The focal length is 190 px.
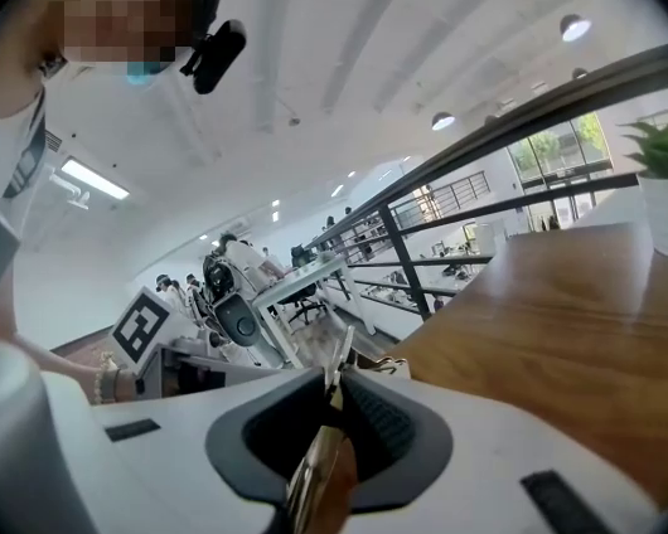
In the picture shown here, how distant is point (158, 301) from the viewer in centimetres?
13.8

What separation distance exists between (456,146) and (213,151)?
4.028 meters

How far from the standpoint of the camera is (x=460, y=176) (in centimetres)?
512.7

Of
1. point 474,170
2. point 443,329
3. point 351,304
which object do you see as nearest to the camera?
point 443,329

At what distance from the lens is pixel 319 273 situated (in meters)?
1.490

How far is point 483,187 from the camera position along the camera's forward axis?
16.974 ft

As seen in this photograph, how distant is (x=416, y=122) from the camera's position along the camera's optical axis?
4.460 meters

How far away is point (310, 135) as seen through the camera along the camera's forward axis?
371.9cm

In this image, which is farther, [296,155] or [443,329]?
[296,155]

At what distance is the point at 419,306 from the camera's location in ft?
3.629

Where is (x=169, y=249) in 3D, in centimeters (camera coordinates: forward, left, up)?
(309.6, 330.4, 36.8)

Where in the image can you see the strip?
[322,491]

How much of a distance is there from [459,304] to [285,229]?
5.487m

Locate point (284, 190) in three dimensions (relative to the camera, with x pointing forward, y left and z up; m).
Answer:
(3.729, 1.028, 1.590)

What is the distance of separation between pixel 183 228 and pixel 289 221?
2.837 metres

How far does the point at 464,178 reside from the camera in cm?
509.7

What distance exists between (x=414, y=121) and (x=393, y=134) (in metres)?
0.948

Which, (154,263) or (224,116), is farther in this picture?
(154,263)
